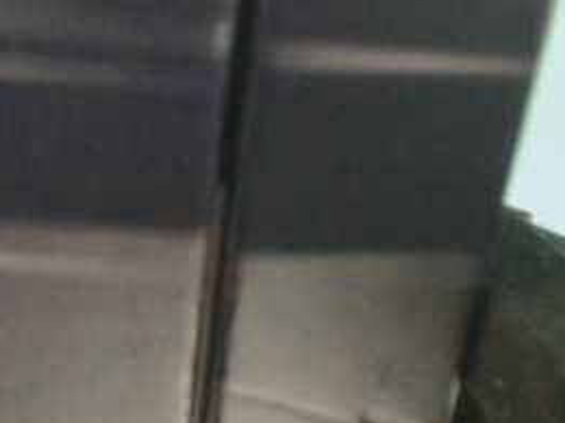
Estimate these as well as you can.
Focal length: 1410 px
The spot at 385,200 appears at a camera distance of 10 centimetres.
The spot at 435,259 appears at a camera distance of 11 centimetres.
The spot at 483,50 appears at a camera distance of 10 centimetres.
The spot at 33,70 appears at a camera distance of 10 centimetres.
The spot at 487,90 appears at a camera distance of 10 centimetres.
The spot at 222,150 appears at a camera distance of 10 centimetres.
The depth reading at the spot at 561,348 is 10 centimetres.
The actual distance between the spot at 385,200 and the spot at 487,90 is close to 1 centimetre.
